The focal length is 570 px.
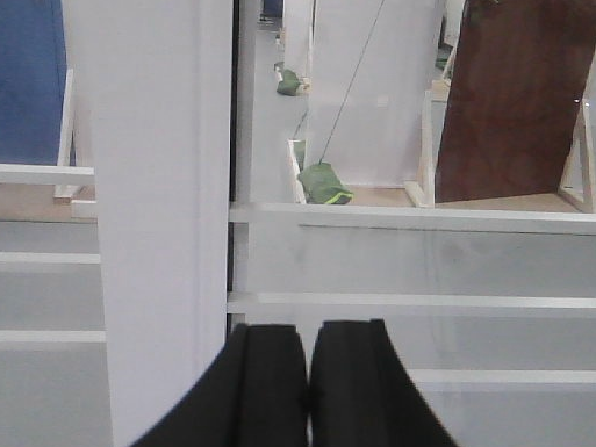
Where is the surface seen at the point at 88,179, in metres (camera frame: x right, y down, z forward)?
(-0.147, -0.031, 0.407)

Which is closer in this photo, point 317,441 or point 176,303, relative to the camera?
point 317,441

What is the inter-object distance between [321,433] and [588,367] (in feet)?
1.292

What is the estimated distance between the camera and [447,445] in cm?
8.1

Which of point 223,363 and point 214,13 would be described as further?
point 214,13

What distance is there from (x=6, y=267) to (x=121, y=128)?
0.152 m

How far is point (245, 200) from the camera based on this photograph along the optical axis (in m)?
0.362

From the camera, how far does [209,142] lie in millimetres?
330

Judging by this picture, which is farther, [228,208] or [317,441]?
[228,208]

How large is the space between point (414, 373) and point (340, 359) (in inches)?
12.92

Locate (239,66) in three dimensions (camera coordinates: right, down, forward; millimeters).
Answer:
(-35, -93, 338)

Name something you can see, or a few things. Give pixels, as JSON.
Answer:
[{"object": "brown door", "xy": [519, 78]}]

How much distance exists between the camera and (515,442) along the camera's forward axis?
0.500 metres

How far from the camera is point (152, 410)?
39.4 centimetres

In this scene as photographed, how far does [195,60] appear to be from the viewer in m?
0.311

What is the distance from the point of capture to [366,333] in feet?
0.353

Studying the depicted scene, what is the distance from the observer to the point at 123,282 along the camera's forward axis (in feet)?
1.179

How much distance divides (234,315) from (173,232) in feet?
0.255
